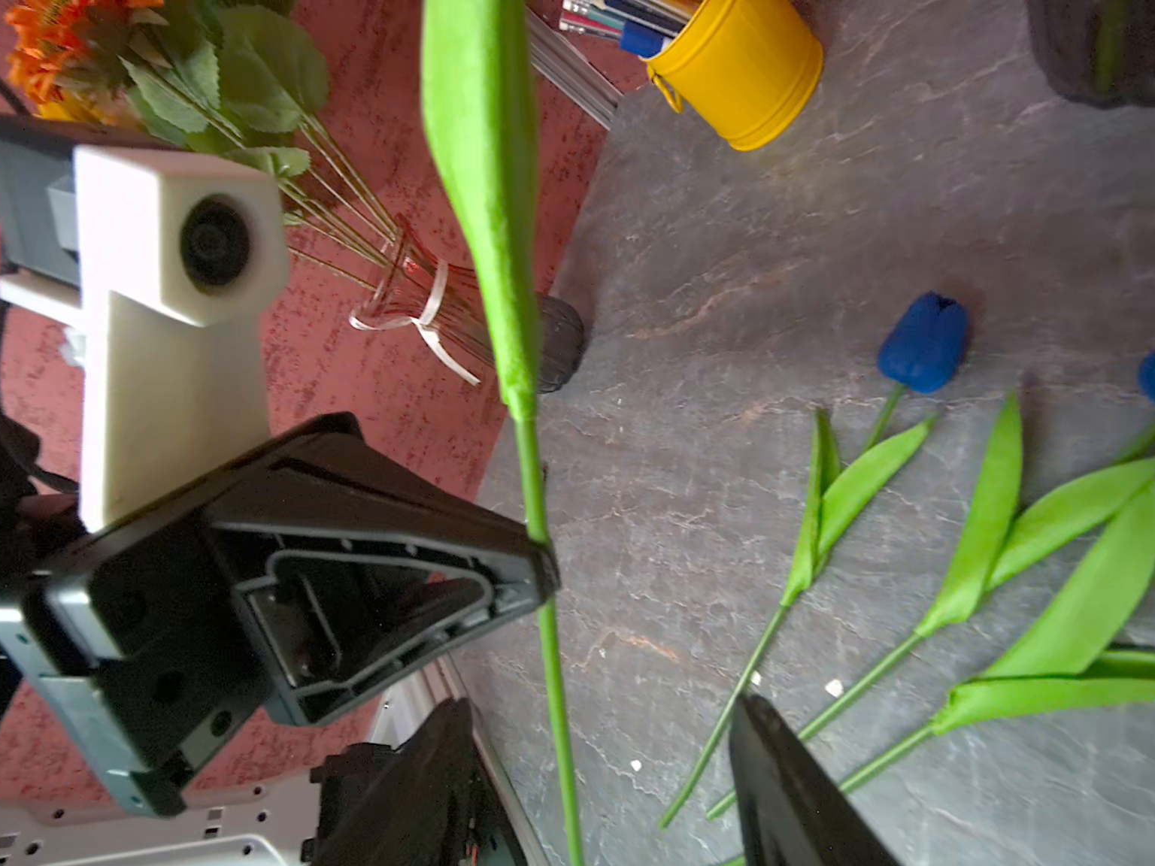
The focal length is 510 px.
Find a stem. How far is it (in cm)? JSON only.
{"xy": [701, 765], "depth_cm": 31.2}
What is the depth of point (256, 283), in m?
0.126
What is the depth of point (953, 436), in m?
0.256
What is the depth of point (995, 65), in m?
0.291
